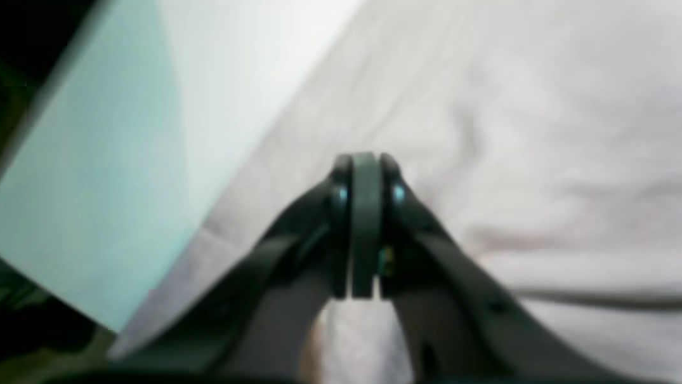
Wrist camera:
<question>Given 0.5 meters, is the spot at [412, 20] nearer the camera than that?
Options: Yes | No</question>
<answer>Yes</answer>
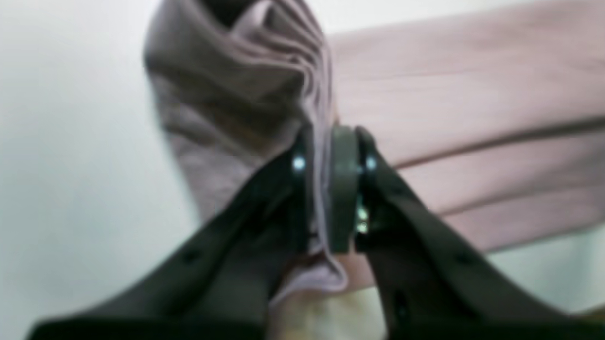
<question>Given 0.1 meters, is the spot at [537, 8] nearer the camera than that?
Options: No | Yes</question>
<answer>No</answer>
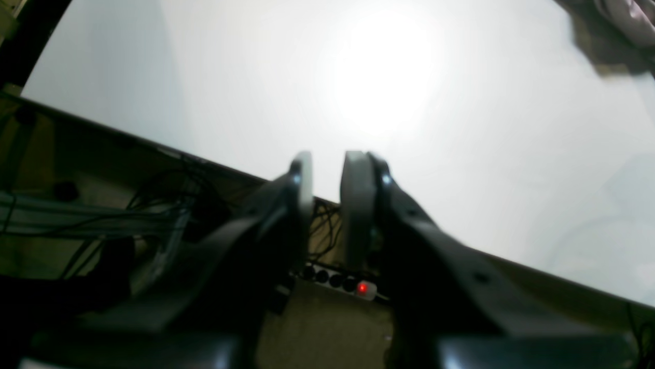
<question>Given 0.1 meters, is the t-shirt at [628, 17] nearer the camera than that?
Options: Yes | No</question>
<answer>No</answer>
